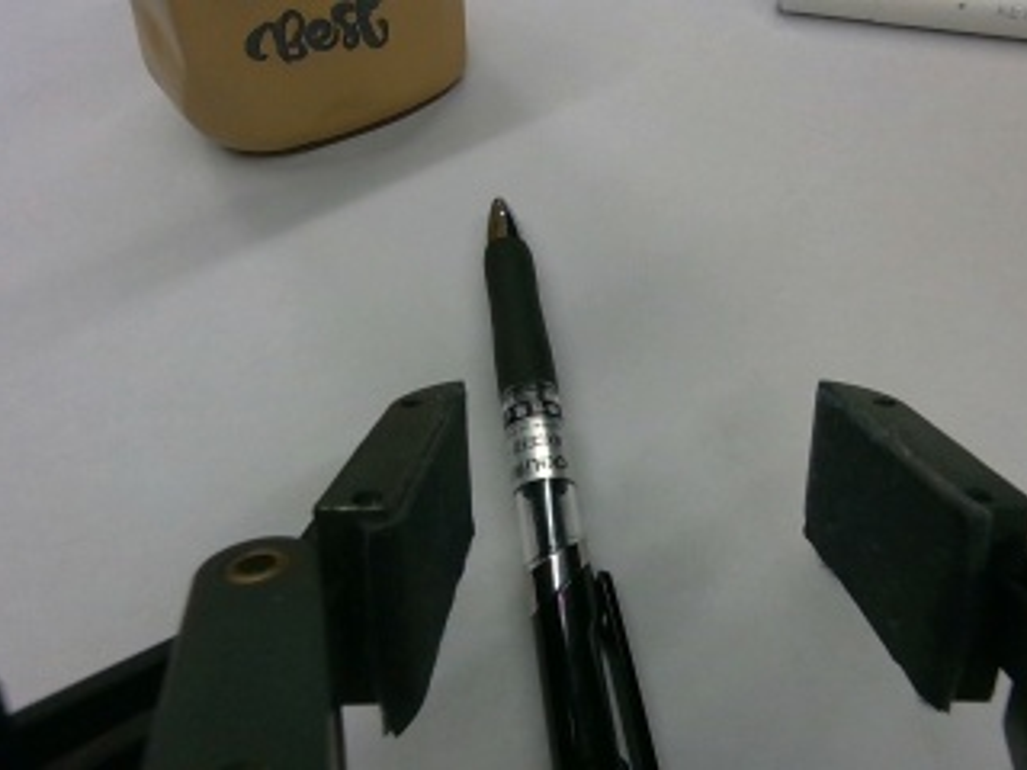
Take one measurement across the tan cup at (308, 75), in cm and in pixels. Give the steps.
True size ~ 7.7 cm
Opposite edges: (152, 75), (460, 75)
Size in pixels = 460 - 152 = 308 px
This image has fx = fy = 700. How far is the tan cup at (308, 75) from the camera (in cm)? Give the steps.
Depth = focal length * true size / size in pixels = 700 * 7.7 / 308 = 17.5 cm
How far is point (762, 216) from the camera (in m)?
0.17
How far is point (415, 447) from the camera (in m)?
0.08
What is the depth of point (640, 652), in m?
0.12
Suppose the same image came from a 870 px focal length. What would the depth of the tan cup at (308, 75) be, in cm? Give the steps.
Depth = focal length * true size / size in pixels = 870 * 7.7 / 308 = 21.8 cm
